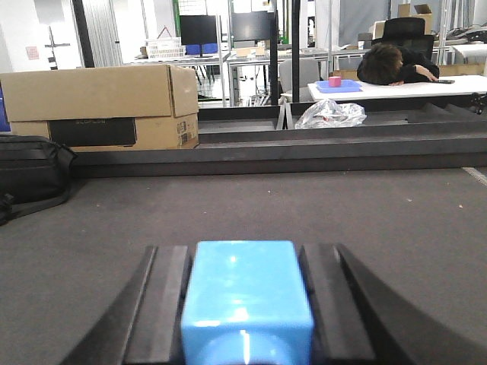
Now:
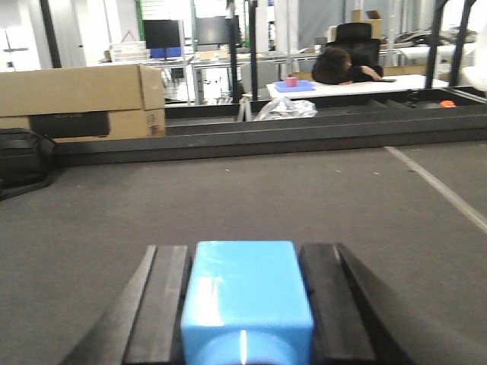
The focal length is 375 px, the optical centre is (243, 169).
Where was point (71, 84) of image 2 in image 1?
[94, 86]
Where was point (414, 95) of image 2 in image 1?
[480, 100]
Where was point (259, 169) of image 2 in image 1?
[307, 191]
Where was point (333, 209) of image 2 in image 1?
[409, 257]
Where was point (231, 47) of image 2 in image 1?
[271, 43]
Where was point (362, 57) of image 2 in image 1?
[415, 55]
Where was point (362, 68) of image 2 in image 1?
[416, 67]
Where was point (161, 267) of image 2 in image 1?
on the gripper
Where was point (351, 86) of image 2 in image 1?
[404, 87]
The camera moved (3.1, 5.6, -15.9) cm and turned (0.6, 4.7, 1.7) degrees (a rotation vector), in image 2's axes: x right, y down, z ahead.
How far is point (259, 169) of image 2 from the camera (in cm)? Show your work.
In image 1: (307, 191)
Lens distortion: small
With the camera's turn undone = (307, 191) rotated by (-0.6, -4.7, -1.7) degrees = (276, 193)
Shift in y = 193 - 169 = 24 px
Pixels from centre = 193 - 169 = 24 px
Depth = (focal length * move down - pixels from centre * move ahead) / shift = (375 * 5.6 - 24 * (-15.9)) / 24 = (2100 - (-381.6)) / 24 = 2481.6 / 24 = 103.4 cm
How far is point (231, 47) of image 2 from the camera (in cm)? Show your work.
In image 1: (271, 43)
Lens distortion: small
With the camera's turn undone = (271, 43) rotated by (-0.6, -4.7, -1.7) degrees = (236, 47)
Shift in x = 236 - 231 = 5 px, too small to triangulate
Estimated depth ≈ 196.5 cm
